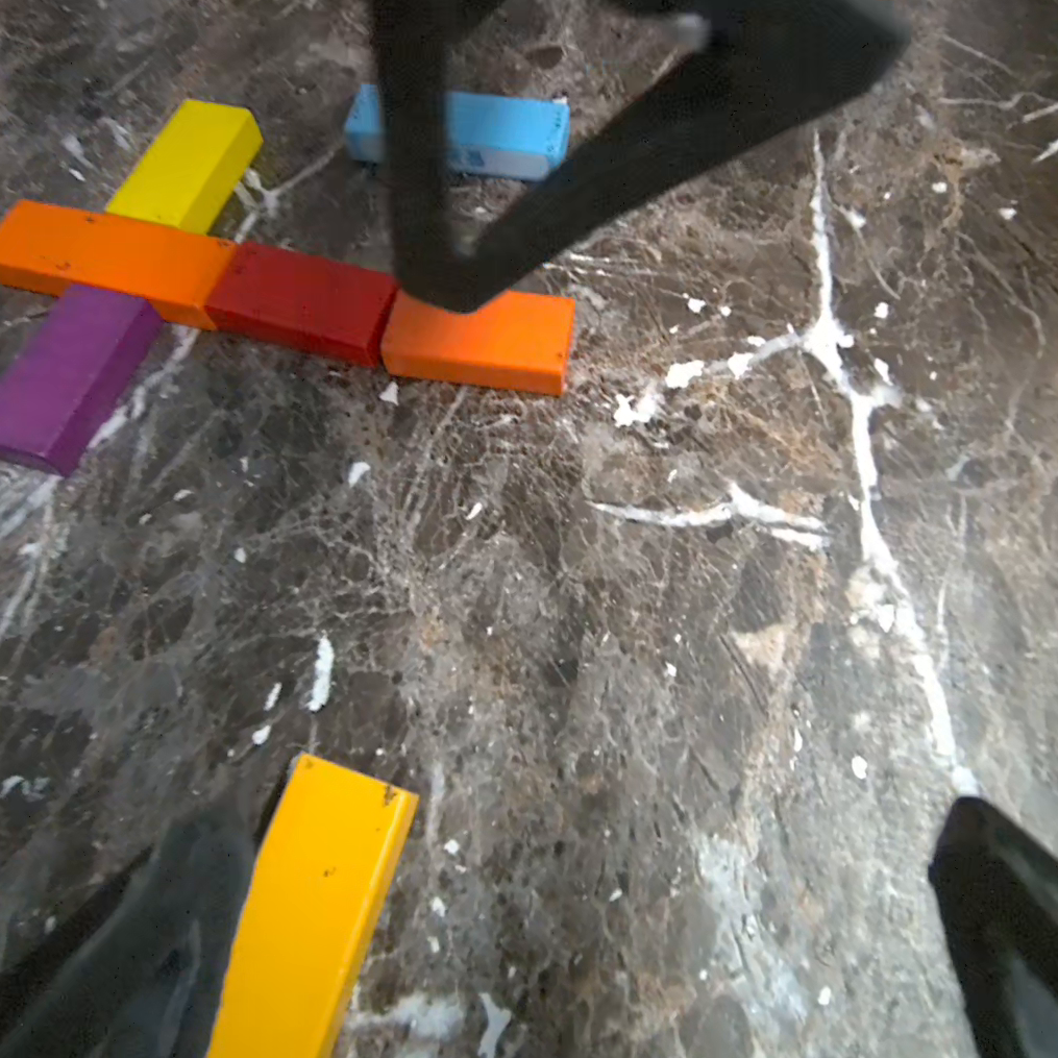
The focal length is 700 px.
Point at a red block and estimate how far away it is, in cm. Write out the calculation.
Position in the image: (298, 301)
Edges: (219, 282), (385, 322)
Size in pixels = √((385 − 219)² + (322 − 282)²) = 171 px
Real size ≈ 6.1 cm
Depth = focal length × real size / size in pixels = 700 × 6.1 / 171 = 25.0 cm
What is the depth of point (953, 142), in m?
0.292
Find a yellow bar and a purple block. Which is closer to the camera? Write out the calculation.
Yellow bar: at (180, 183), depth ≈ 26.4 cm
Purple block: at (55, 396), depth ≈ 22.1 cm
Depths: 22.1 < 26.4
Answer: purple block
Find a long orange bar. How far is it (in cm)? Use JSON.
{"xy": [48, 249], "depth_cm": 24.9}
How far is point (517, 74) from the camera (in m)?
0.313
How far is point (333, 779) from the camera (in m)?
0.170
